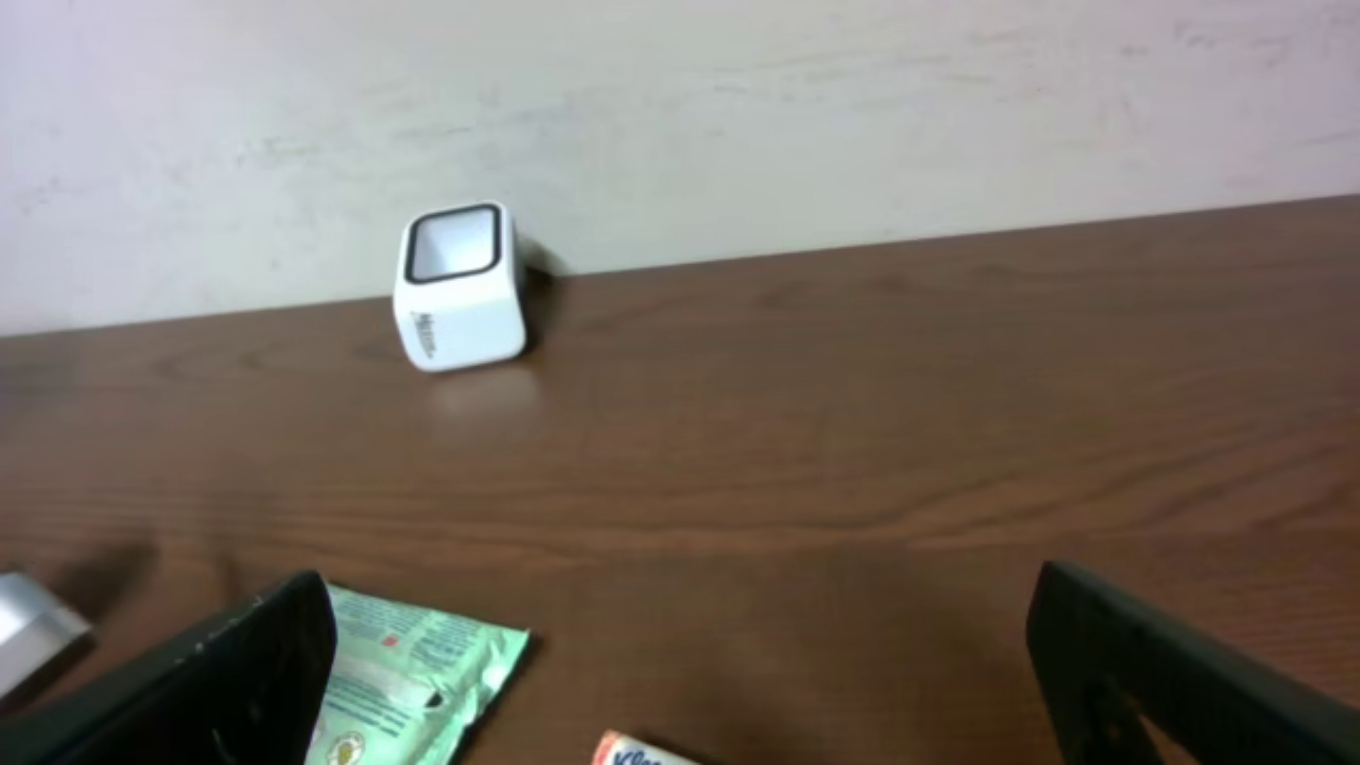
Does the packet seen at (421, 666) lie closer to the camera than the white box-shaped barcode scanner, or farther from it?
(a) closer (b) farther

a

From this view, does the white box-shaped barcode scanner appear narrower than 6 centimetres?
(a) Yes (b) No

b

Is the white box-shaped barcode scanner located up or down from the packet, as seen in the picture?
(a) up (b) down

a

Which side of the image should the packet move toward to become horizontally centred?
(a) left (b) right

b

